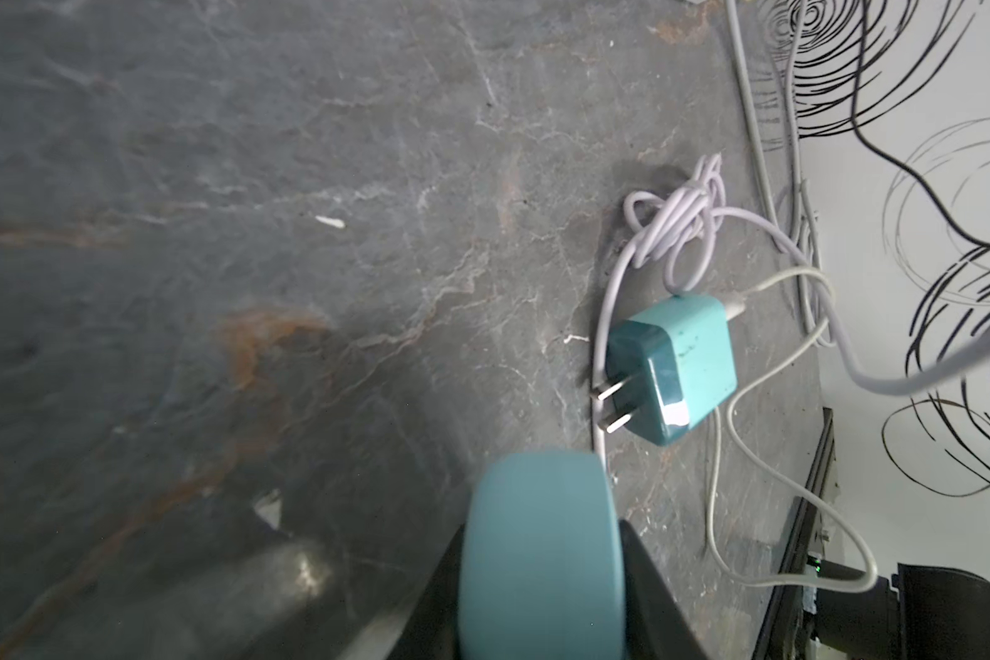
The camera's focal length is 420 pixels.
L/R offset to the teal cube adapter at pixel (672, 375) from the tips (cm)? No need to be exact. 5cm to the right
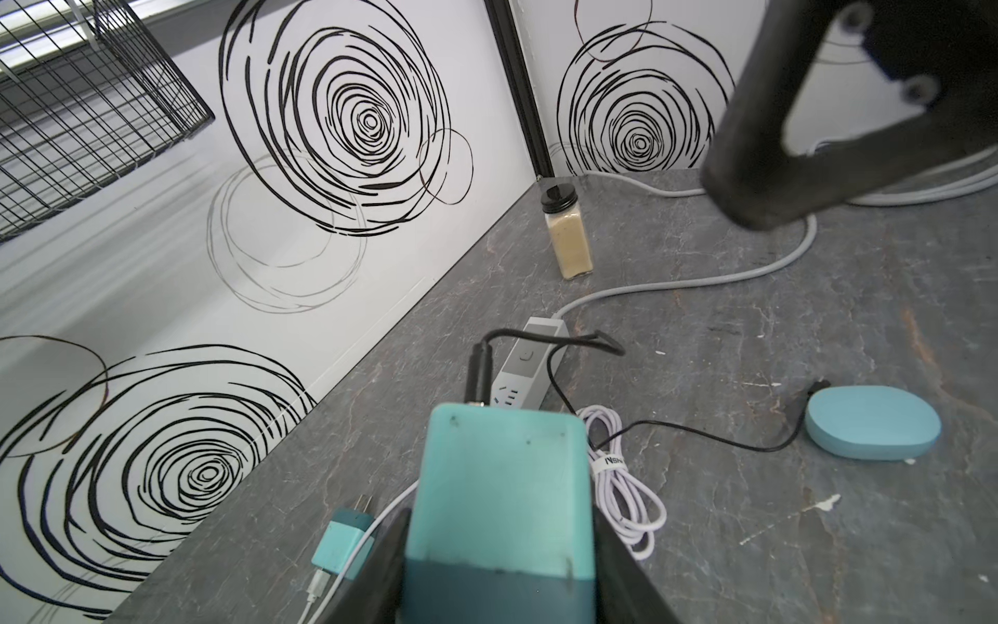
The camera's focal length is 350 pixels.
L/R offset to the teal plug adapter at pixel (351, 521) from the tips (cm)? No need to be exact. 13cm to the left
